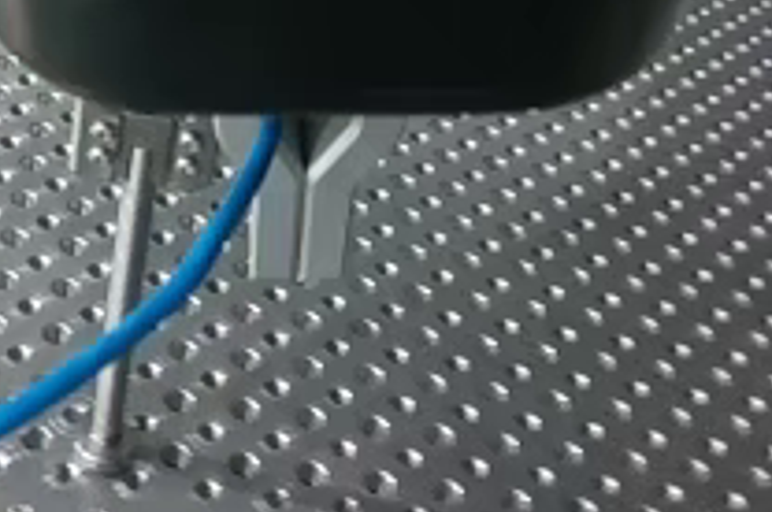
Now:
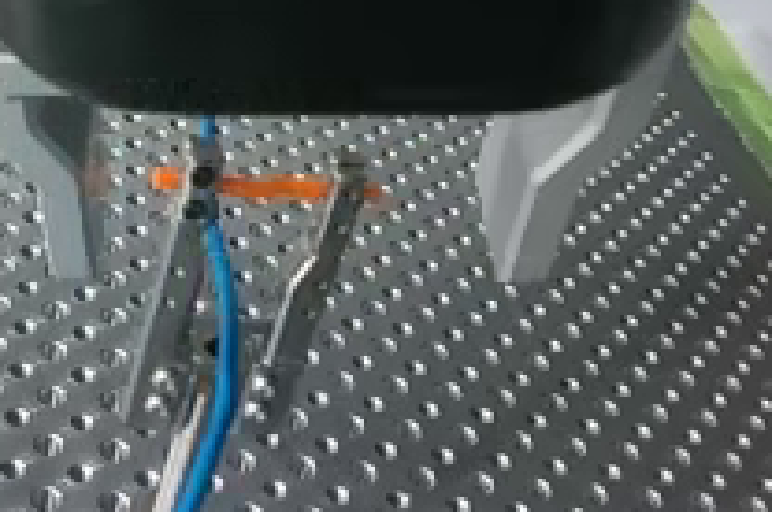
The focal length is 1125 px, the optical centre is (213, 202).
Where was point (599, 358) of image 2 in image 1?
[620, 201]
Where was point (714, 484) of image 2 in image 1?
[717, 317]
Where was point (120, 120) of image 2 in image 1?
out of view
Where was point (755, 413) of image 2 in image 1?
out of view
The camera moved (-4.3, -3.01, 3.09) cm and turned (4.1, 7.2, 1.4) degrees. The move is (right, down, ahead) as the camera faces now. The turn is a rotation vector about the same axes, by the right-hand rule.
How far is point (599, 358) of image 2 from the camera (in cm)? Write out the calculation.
Match in image 1: (620, 201)
Lens distortion: small
With the camera's turn undone = (620, 201) rotated by (-4.1, -7.2, -1.4) degrees = (468, 272)
Parallax in x = 468 - 599 = -131 px
Pixels from centre = 468 - 213 = 255 px
Depth = (focal length * move right - pixels from centre * move ahead) / parallax = (1125 * (-4.3) - 255 * 3.09) / (-131) = (-4837.5 - 787.95) / (-131) = -5625.45 / (-131) = 42.9 cm
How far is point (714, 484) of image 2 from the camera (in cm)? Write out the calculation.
Match in image 1: (717, 317)
Lens distortion: small
With the camera's turn undone = (717, 317) rotated by (-4.1, -7.2, -1.4) degrees = (563, 382)
Parallax in x = 563 - 714 = -151 px
Pixels from centre = 563 - 213 = 350 px
Depth = (focal length * move right - pixels from centre * move ahead) / parallax = (1125 * (-4.3) - 350 * 3.09) / (-151) = (-4837.5 - 1081.5) / (-151) = -5919 / (-151) = 39.2 cm
